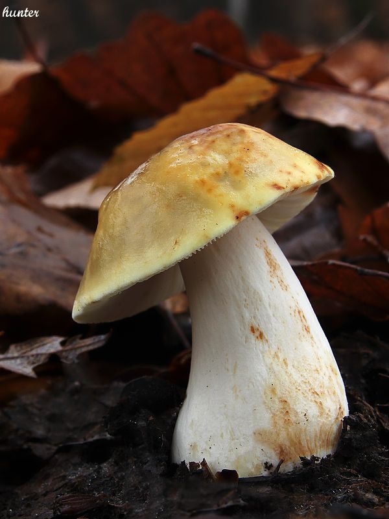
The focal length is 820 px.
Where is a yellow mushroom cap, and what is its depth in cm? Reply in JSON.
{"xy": [187, 212], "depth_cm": 18.0}
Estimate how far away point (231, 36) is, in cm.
37.9
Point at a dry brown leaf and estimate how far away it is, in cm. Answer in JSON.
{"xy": [201, 117], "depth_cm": 31.2}
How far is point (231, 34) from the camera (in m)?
0.378
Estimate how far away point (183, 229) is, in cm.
17.8
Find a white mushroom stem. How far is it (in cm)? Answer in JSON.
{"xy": [254, 361], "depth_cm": 19.8}
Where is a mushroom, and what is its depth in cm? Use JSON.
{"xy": [226, 292], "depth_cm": 20.3}
